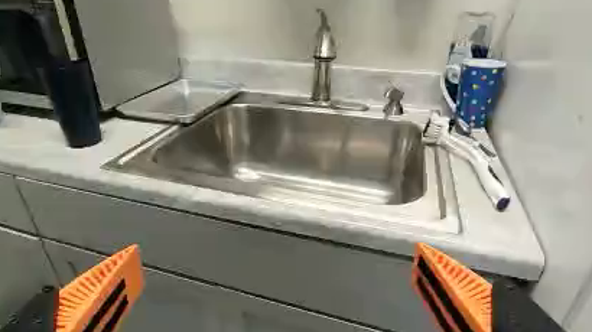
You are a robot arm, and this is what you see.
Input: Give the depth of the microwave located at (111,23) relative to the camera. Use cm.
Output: 82.5 centimeters.
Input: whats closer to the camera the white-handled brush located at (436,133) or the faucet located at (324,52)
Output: The white-handled brush.
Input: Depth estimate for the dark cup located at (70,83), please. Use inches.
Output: 25.8 inches.
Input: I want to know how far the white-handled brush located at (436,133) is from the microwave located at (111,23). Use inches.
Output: 31.1 inches.
